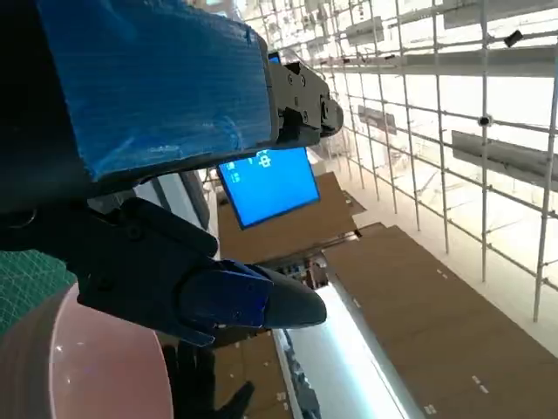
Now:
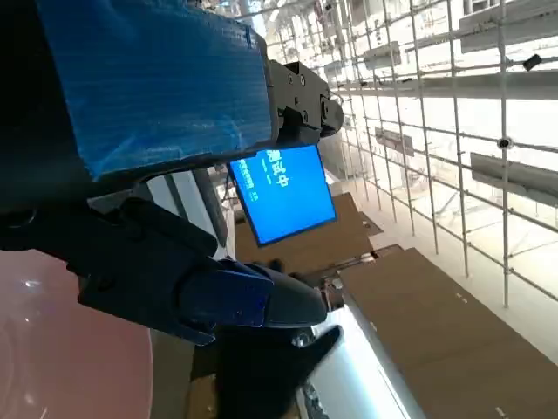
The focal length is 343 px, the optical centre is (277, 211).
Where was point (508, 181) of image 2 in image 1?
[488, 158]
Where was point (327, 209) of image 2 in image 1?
[310, 190]
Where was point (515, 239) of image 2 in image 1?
[493, 215]
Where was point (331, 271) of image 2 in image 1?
[315, 250]
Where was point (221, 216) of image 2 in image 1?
[203, 200]
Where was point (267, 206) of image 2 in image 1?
[249, 187]
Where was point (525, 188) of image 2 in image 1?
[504, 165]
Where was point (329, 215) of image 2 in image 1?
[312, 195]
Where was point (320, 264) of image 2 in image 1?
[304, 243]
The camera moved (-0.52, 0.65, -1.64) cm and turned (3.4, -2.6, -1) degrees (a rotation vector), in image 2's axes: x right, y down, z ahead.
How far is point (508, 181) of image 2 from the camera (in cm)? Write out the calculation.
In image 1: (488, 158)
Lens distortion: small
With the camera's turn undone = (488, 158) rotated by (-3.4, 2.6, 1) degrees = (509, 181)
Disparity in x = 509 - 508 = 1 px, too small to triangulate
Estimated depth ≈ 325.4 cm
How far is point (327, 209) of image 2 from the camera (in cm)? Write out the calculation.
In image 1: (310, 190)
Lens distortion: small
With the camera's turn undone = (310, 190) rotated by (-3.4, 2.6, 1) degrees = (326, 211)
Disparity in y = 211 - 209 = 2 px, too small to triangulate
Estimated depth ≈ 148.1 cm
